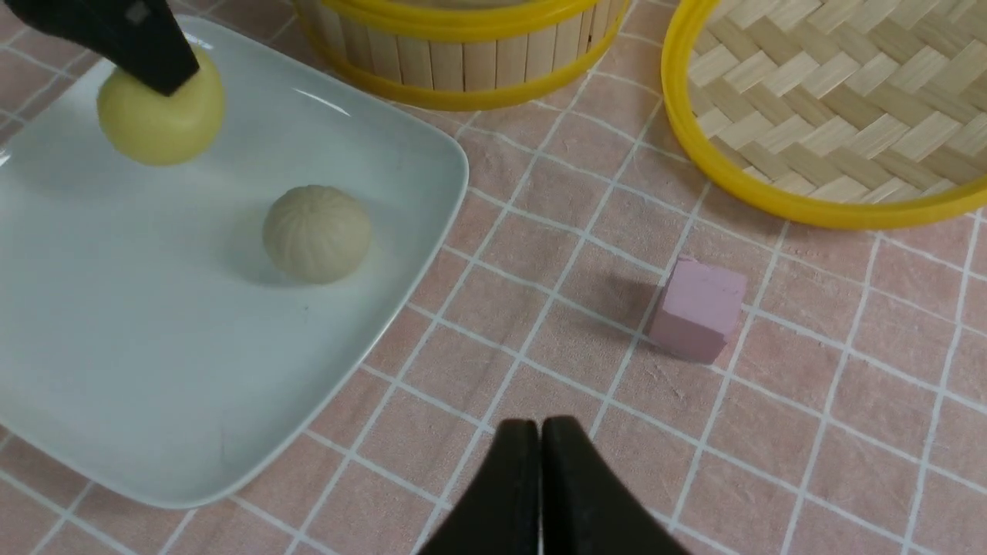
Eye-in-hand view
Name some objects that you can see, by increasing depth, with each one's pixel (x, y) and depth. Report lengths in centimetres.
1. pink cube: [698, 310]; 32.7 cm
2. beige round object: [318, 234]; 33.9 cm
3. white tray: [152, 346]; 35.0 cm
4. bamboo steamer basket: [445, 55]; 39.6 cm
5. bamboo steamer basket: [849, 114]; 40.9 cm

